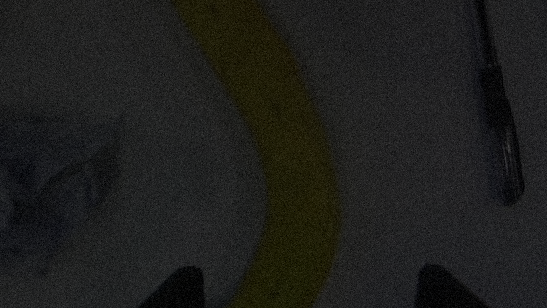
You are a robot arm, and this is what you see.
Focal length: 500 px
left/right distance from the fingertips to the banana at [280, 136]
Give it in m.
0.012 to the left

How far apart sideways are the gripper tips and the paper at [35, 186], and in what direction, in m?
0.115 to the left

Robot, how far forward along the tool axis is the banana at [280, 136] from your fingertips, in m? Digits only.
0.100

